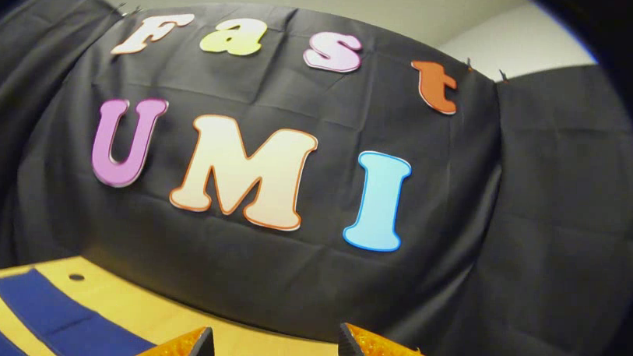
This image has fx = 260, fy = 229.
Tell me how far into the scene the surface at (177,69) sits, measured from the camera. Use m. approx. 0.707 m
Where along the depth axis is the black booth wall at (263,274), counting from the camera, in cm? approx. 61.4 cm
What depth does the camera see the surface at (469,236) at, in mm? approx. 776 mm
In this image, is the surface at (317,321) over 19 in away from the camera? yes
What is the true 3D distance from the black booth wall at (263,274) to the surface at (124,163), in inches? approx. 23.0 in
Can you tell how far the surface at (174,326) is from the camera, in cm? approx. 45.0 cm
